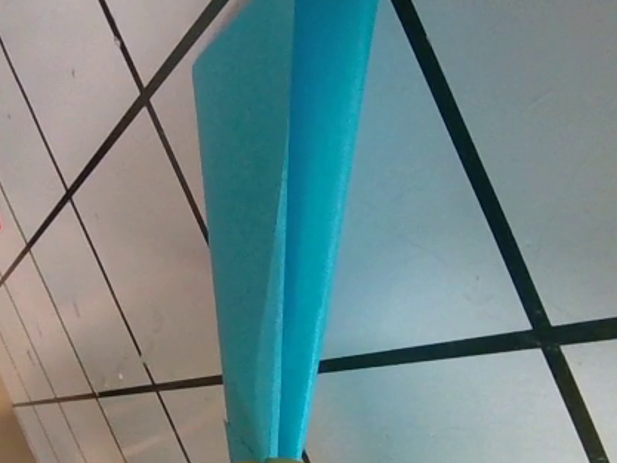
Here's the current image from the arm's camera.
Let me know the depth of the surface at x=64, y=348. Report lengths in cm.
=> 35.8
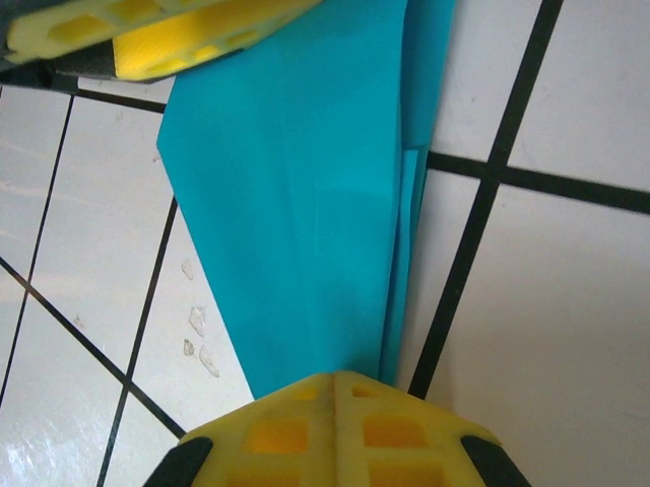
Let me know the depth of the surface at x=278, y=383. Report lengths in cm.
=> 10.4
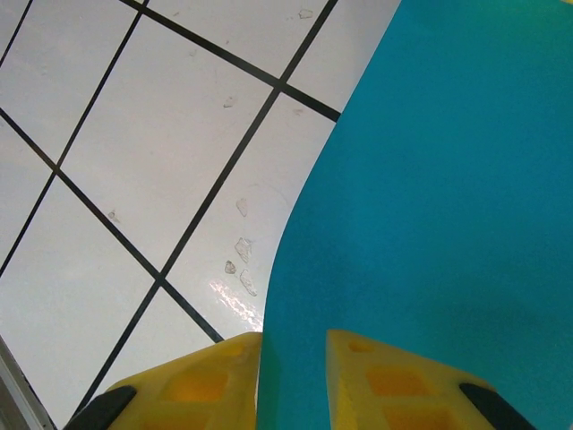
Let me know the depth of the surface at x=535, y=91. Report lengths in cm.
=> 10.5
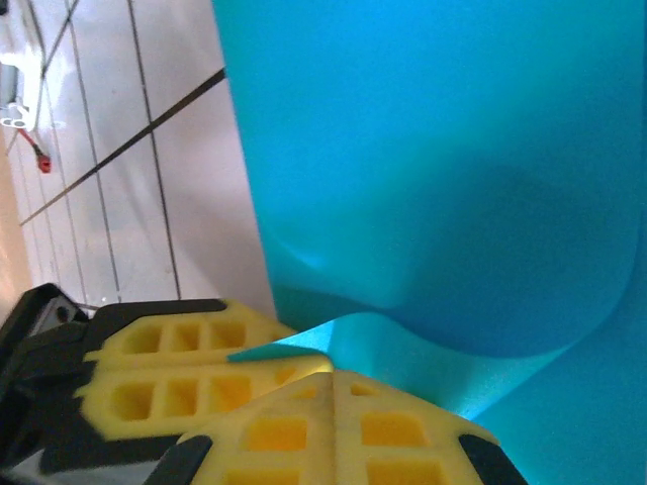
Let me know the depth of the surface at x=355, y=193. Report lengths in cm.
=> 10.4
